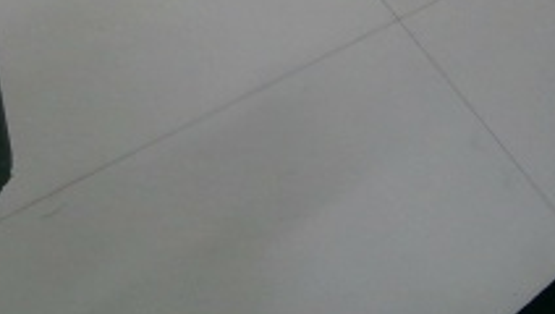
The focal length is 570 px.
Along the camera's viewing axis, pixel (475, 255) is 19.5 centimetres out.
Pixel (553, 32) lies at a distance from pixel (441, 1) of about 5.2 centimetres.
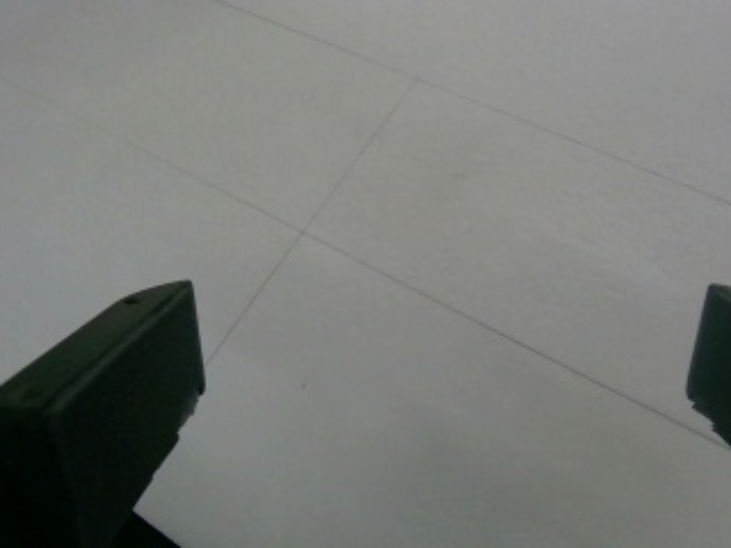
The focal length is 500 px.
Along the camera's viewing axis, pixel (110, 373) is 6.9 centimetres out.
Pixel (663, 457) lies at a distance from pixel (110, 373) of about 16.2 centimetres.
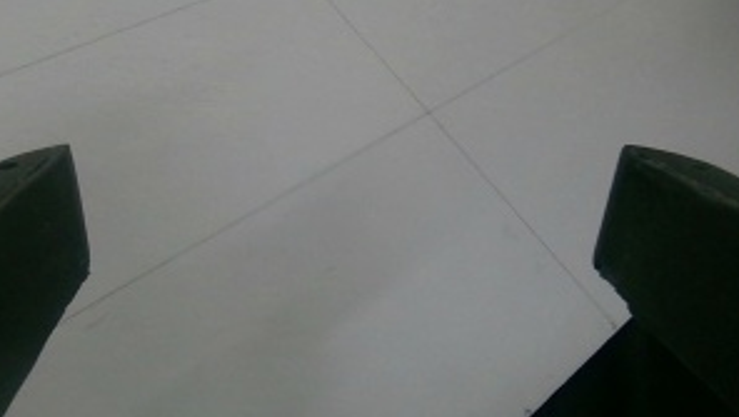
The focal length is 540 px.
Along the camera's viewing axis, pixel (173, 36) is 20.9 centimetres out.
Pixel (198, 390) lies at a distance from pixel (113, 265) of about 4.7 centimetres.
